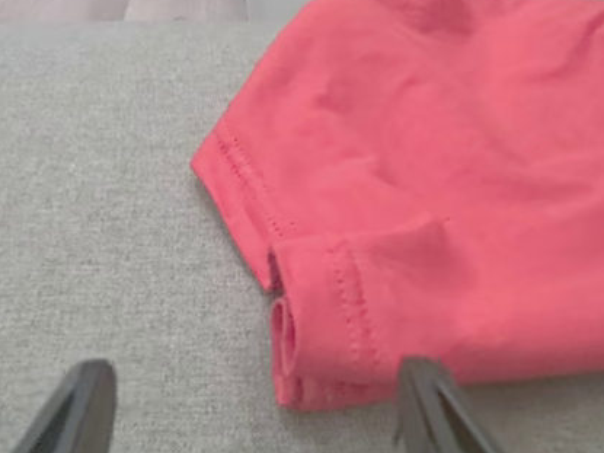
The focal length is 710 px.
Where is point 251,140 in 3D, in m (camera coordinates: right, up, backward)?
(-0.016, 0.027, -0.232)

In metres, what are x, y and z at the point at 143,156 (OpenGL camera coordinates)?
(-0.055, 0.024, -0.249)

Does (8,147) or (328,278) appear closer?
(328,278)

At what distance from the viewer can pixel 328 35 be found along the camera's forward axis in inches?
10.70

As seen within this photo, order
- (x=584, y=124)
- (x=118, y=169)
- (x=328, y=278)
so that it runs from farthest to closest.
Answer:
(x=584, y=124) > (x=118, y=169) > (x=328, y=278)

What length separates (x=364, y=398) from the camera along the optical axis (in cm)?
16.0

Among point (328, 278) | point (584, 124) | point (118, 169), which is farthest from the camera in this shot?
point (584, 124)

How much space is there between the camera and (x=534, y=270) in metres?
0.200

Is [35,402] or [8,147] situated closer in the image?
[35,402]

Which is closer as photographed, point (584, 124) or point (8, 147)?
point (8, 147)

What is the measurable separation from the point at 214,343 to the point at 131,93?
0.500ft

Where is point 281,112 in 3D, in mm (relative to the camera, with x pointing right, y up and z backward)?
(-7, 37, -242)

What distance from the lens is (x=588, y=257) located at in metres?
0.208

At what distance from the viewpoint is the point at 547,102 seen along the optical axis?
29.5cm

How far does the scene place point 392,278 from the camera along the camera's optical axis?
0.162 metres

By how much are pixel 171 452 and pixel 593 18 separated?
27.2 centimetres

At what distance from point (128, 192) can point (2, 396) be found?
88 millimetres

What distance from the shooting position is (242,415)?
0.159 m

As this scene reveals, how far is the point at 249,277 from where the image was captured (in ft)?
0.648

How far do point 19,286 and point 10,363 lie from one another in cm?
2.9

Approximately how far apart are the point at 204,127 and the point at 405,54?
7.9 cm

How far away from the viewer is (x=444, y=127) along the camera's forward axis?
0.252 metres

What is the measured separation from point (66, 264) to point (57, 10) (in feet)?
5.101
